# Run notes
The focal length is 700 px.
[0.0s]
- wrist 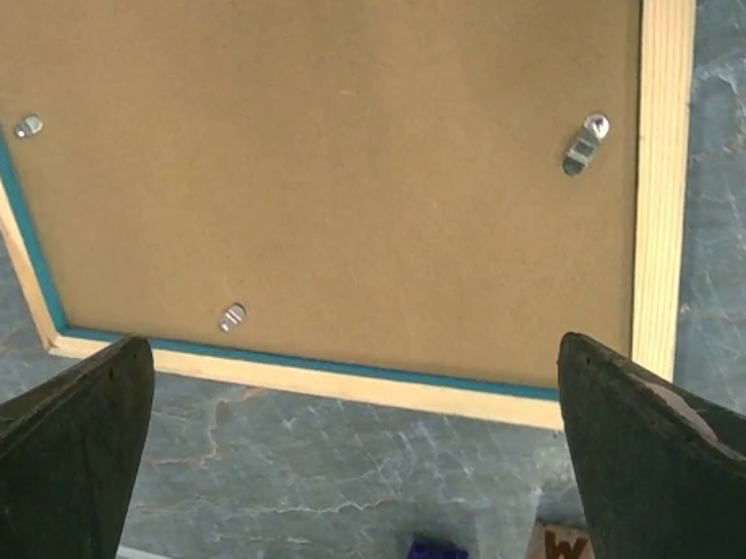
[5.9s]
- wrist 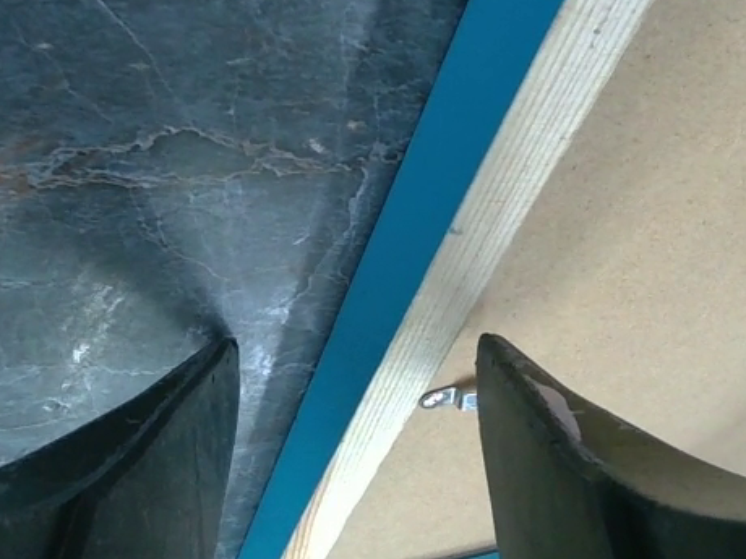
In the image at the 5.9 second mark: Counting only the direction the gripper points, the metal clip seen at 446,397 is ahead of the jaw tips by 0.6 centimetres.
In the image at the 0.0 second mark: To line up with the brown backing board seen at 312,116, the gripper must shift left.
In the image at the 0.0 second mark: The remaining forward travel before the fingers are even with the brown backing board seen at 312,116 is 15.4 centimetres.
